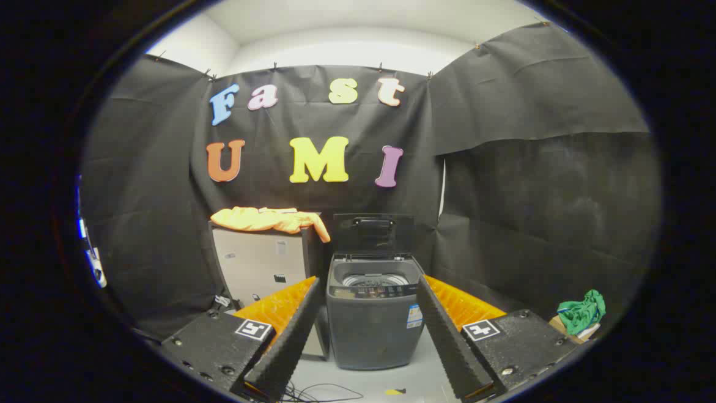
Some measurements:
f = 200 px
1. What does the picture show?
A fisheye view past two gripper fingers shows an open top-loading washing machine beside a pale cabinet with an orange cloth on top, in front of black curtains with colourful letters.
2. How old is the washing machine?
The photo doesn't show how old it is, so I can't tell.
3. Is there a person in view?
No, nobody is visible in the photo.
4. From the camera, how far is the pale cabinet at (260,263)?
I'd estimate 23.3 inches.
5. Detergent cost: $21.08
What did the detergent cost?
$21.08
